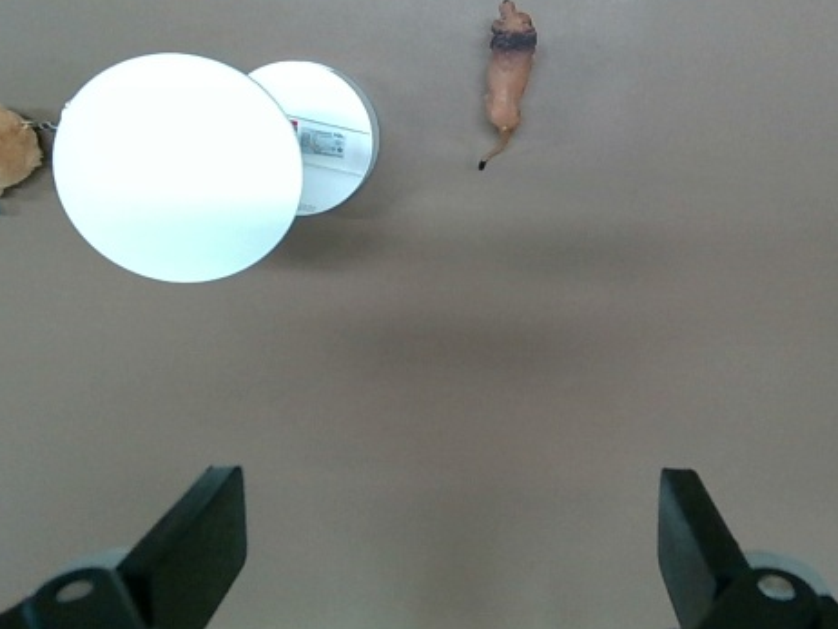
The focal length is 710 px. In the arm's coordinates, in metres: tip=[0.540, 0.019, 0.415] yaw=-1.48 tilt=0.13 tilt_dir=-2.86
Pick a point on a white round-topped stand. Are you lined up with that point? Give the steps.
White round-topped stand: pixel (176, 165)
Going straight down, the gripper lands at: (473, 185)
Gap right in the image ≈ -0.144 m
Gap up in the image ≈ 0.049 m
Image right, in the arm's axes = (cos(yaw), sin(yaw)) = (cos(-1.48), sin(-1.48)) = (0.091, -0.996)
Image up, in the arm's axes = (-sin(yaw), cos(yaw)) = (0.996, 0.091)
Move = gap right × image right + gap up × image up = -0.144 × (0.091, -0.996) + 0.049 × (0.996, 0.091) = (0.036, 0.148) m
Target = tip + move = (0.540, 0.019) + (0.036, 0.148) = (0.576, 0.167) m
Length of the move = √(0.036² + 0.148²) = 0.152 m
Lined up (within 0.02 m)? 0.152 ≥ 0.02, so no
